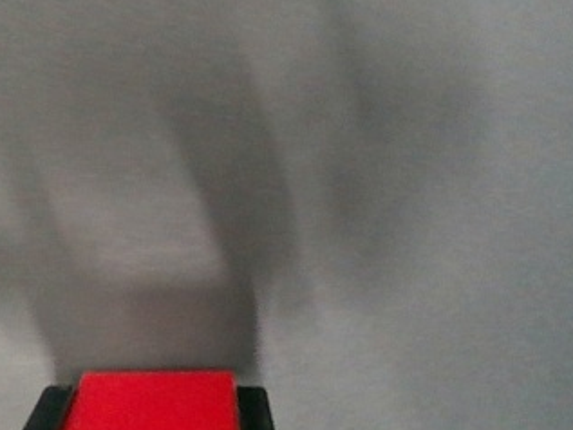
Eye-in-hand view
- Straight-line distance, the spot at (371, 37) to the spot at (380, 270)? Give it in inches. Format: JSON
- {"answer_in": 2.1}
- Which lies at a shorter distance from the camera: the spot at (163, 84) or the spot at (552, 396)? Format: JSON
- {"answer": "spot at (163, 84)"}
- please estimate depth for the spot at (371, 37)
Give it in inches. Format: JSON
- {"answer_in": 5.8}
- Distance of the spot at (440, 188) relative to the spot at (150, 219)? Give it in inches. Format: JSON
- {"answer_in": 2.5}
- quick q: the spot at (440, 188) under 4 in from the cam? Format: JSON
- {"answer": false}
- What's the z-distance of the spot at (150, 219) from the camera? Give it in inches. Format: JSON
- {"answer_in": 5.9}
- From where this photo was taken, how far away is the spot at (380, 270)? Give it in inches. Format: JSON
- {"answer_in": 6.5}
